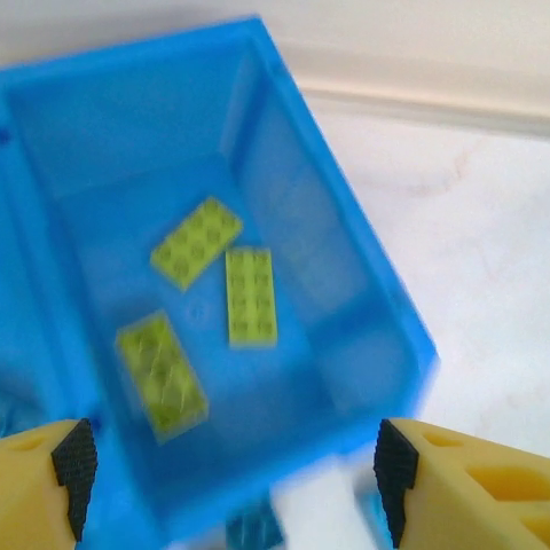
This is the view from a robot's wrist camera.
Is the gripper currently to the right of the rectangular blue plastic bin at [363, 299], so that it must move left?
no
What distance is the rectangular blue plastic bin at [363, 299] from the camera at?
9.3 inches
